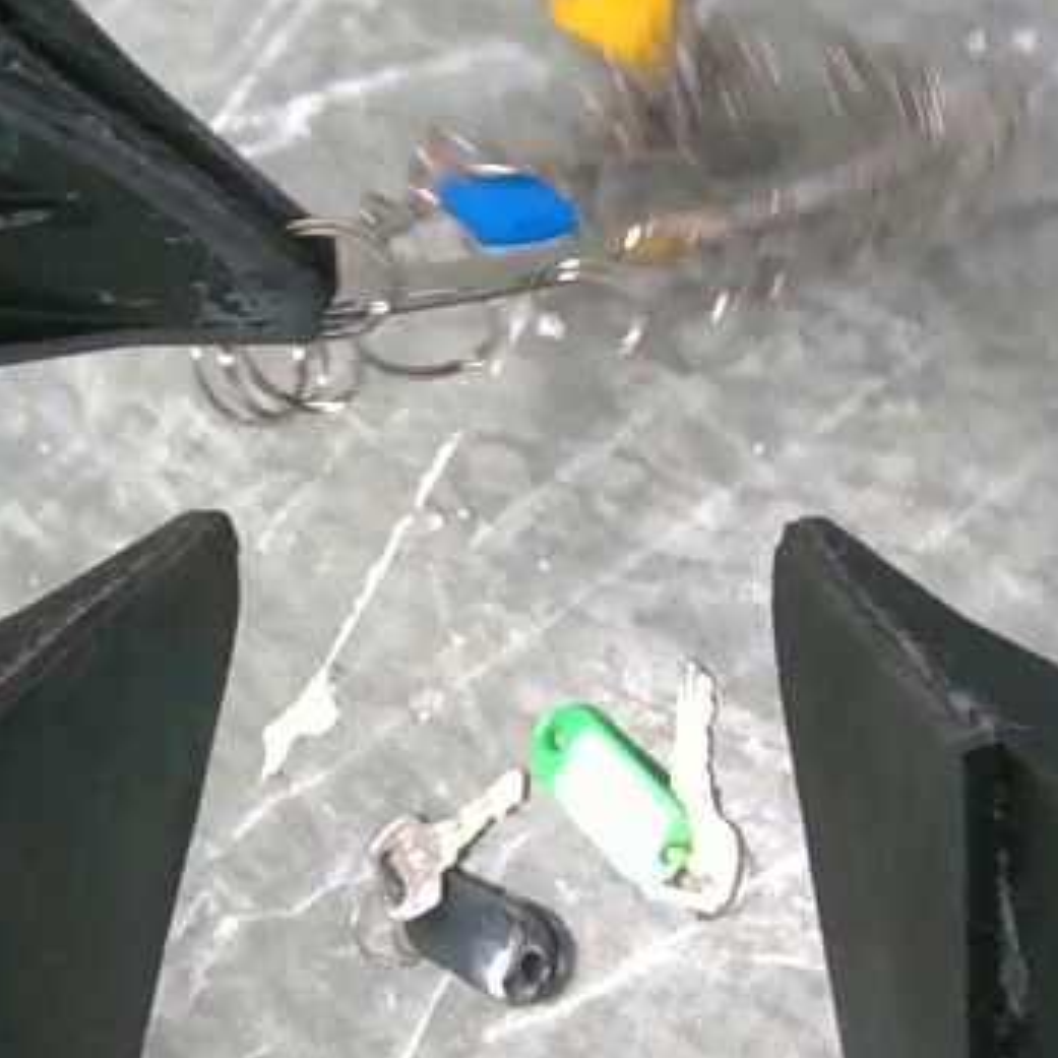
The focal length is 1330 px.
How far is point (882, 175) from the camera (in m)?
0.29
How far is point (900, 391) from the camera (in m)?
0.29
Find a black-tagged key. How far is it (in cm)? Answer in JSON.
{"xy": [489, 934], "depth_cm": 31.7}
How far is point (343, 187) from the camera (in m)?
0.39
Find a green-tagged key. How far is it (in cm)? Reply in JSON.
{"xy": [599, 772], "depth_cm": 30.8}
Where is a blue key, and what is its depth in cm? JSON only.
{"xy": [507, 208], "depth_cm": 26.6}
